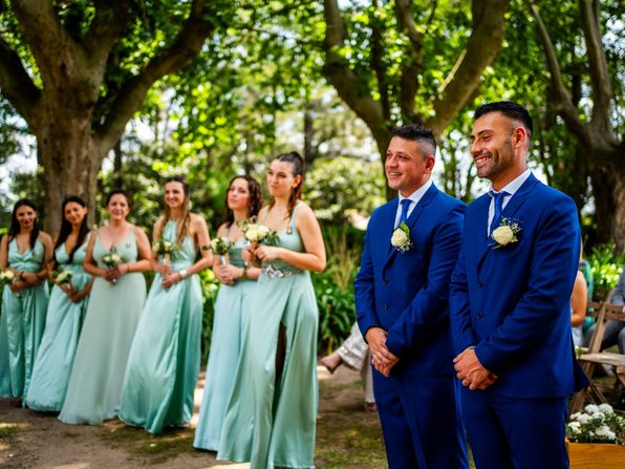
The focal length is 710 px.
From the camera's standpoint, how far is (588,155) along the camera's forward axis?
17.0 m

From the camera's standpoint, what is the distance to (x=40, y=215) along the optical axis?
66.0 ft

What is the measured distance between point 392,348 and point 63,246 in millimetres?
6074

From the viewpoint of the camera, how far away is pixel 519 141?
3215mm

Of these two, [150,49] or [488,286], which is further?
[150,49]

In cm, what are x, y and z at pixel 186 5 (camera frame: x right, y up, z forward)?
(-216, 390, 1220)

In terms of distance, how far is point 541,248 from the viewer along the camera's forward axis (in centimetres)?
306

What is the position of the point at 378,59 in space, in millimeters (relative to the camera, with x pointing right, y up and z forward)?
(1126, 3007, 12223)

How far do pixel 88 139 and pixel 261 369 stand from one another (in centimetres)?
697

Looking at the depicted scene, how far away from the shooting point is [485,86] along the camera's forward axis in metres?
14.5

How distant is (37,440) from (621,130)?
1976 centimetres

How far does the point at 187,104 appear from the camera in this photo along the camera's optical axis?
15.3m

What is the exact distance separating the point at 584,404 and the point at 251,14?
892 centimetres

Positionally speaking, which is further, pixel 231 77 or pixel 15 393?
pixel 231 77

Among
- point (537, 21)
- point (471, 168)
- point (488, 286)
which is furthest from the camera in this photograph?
point (471, 168)

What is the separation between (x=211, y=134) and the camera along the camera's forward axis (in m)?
15.5

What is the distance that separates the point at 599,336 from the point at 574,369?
4.82 meters

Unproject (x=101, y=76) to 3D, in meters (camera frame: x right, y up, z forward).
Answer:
(-3.25, 2.43, 10.98)

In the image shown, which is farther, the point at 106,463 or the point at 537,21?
the point at 537,21

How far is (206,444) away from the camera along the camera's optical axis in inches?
255

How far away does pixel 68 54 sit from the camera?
10.4 m

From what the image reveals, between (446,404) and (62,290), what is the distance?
19.3 ft

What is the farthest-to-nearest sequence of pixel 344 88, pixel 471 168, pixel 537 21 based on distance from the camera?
1. pixel 471 168
2. pixel 537 21
3. pixel 344 88
